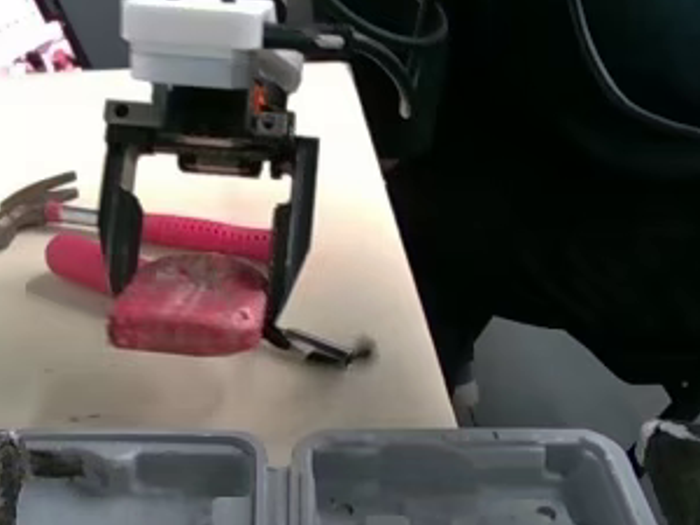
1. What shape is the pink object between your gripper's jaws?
It is a chunky block with rounded corners.
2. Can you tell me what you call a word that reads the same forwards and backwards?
A palindrome
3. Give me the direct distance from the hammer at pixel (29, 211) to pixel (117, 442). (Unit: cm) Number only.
21.6
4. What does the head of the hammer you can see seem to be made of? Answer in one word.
Metal
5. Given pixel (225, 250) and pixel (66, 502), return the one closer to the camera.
pixel (66, 502)
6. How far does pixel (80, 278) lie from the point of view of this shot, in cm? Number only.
43.3
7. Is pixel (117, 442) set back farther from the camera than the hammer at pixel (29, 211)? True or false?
False.
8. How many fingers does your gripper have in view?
Two fingers
